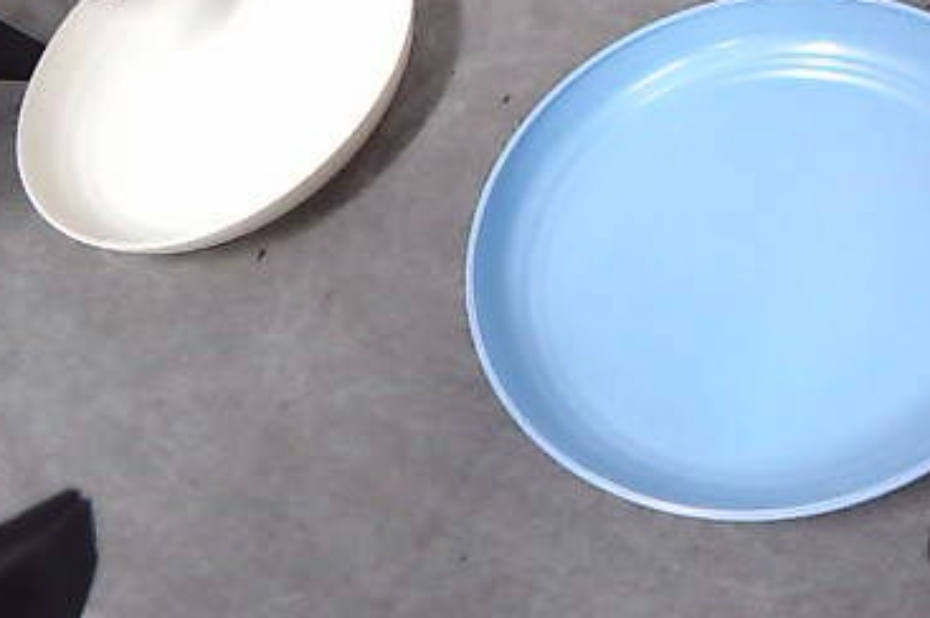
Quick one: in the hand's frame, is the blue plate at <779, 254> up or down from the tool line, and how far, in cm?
7.0 cm down
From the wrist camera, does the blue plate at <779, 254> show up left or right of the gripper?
right
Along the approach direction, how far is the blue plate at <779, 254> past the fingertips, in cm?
25.7 cm
